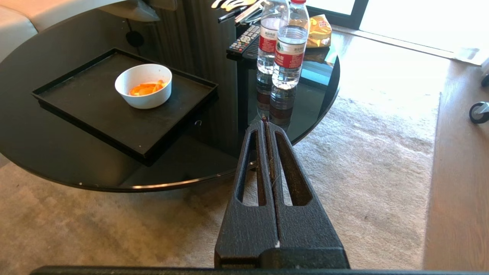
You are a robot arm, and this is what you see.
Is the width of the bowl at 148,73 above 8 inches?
No.

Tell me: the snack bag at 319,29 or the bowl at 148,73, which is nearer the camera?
Should be the bowl.

